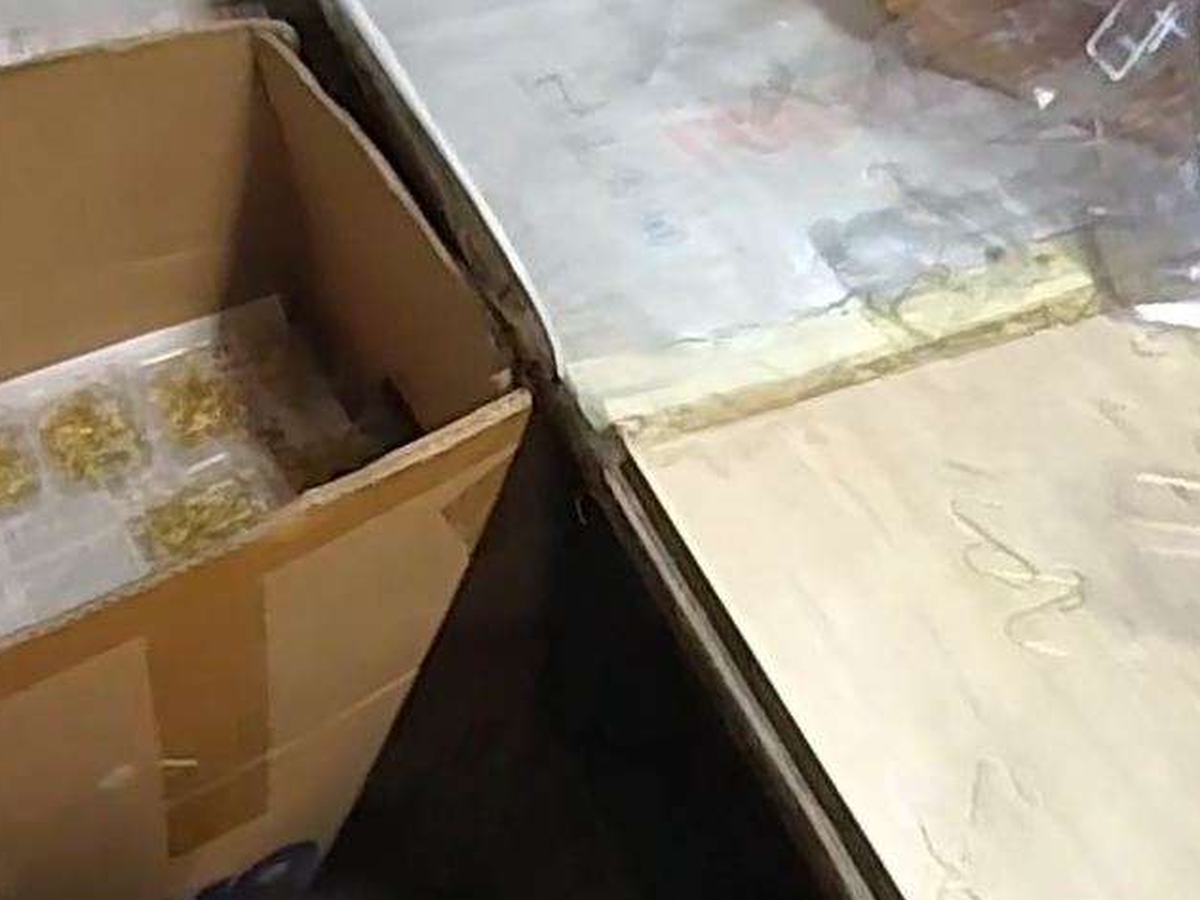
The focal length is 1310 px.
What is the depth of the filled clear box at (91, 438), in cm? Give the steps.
Opposite edges: (37, 439), (144, 439)
Physical size ≈ 6.5 cm
Size in pixels = 144 - 37 = 107 px
Depth = focal length · physical size / size in pixels = 1310 · 6.5 / 107 = 79.6 cm
